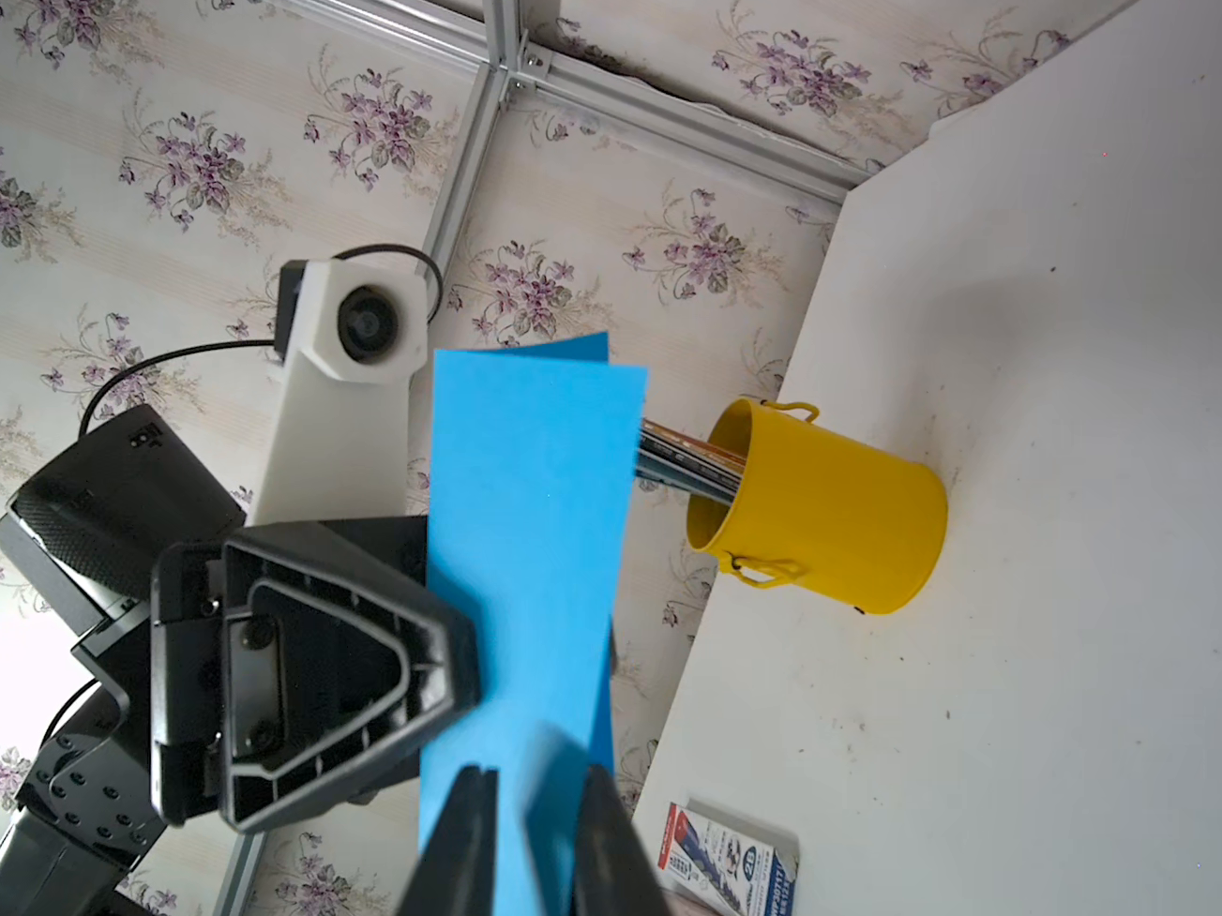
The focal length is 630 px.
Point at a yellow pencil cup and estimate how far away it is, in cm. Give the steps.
Position in the image: (834, 521)
Opposite edges: (740, 482), (941, 544)
Size in pixels = sqrt((941 - 740)**2 + (544 - 482)**2) = 210 px
Actual size ~ 11.6 cm
Depth = focal length * actual size / size in pixels = 630 * 11.6 / 210 = 34.8 cm
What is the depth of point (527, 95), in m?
0.689
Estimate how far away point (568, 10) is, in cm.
61.4
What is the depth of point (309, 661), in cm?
15.2
